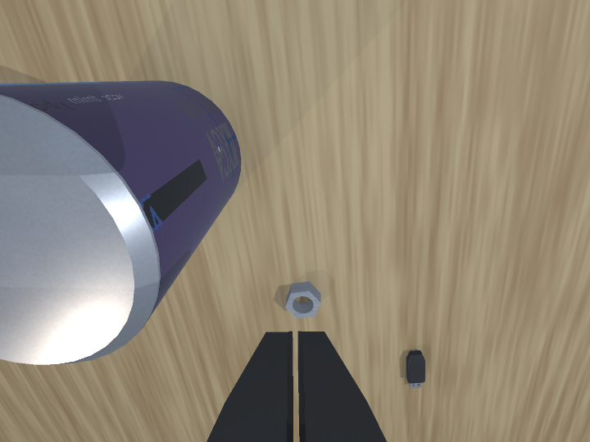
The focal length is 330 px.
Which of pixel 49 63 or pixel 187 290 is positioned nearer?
pixel 49 63

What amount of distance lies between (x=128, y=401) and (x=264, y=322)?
0.451ft

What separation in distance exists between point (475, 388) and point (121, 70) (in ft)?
0.976

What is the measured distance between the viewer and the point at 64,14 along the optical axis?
15.2 cm

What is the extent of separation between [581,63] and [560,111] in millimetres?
21

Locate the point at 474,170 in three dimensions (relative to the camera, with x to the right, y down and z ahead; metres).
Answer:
(0.094, -0.026, 0.172)

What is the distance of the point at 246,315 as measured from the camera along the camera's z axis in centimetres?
21.8

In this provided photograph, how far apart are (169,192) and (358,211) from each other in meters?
0.119

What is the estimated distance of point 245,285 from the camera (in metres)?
0.208

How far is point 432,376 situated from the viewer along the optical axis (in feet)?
0.761

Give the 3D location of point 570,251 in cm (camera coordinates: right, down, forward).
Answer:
(15.8, 1.8, 18.8)

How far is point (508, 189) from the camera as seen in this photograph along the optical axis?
0.175 meters

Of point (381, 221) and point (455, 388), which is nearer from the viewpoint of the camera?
point (381, 221)

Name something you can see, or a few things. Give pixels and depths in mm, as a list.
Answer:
- plug (415, 368): 221 mm
- can (102, 208): 69 mm
- nut (303, 307): 208 mm

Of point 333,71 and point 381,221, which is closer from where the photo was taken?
point 333,71

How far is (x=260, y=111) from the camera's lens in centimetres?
16.5

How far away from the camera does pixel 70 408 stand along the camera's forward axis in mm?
263

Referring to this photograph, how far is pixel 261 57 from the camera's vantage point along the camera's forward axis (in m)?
0.155
